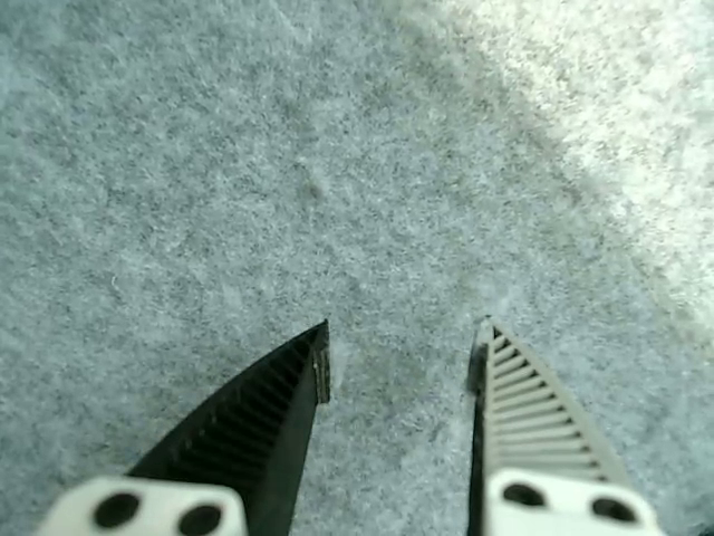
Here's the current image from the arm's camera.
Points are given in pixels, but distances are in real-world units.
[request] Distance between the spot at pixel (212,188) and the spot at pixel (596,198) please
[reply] 4.3 inches
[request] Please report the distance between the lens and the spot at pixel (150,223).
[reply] 5.6 inches
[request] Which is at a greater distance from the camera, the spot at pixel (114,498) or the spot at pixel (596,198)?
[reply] The spot at pixel (596,198)
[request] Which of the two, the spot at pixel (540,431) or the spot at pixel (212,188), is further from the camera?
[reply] The spot at pixel (212,188)
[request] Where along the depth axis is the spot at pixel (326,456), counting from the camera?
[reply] 6.9 inches
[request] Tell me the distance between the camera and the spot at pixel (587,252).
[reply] 5.9 inches
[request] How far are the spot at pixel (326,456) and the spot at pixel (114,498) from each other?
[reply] 4.3 inches
